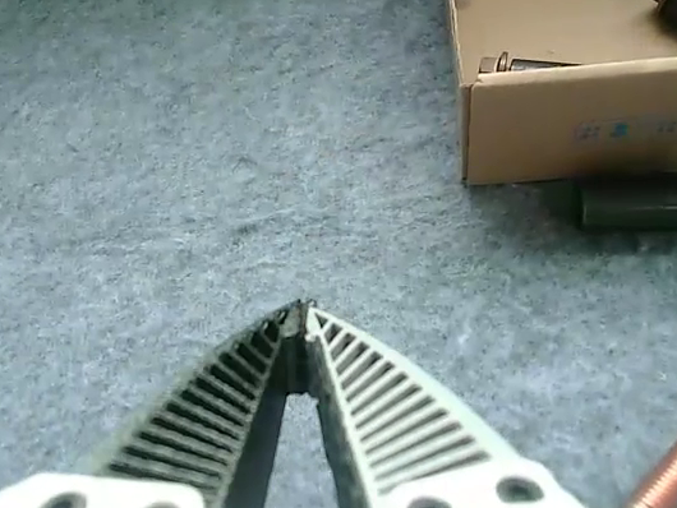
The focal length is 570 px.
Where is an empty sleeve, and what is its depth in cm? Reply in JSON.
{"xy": [640, 204], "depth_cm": 17.9}
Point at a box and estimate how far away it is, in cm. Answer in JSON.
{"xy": [593, 112], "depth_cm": 17.6}
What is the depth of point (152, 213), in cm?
23.3
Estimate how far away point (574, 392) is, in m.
0.169
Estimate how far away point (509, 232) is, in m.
0.199
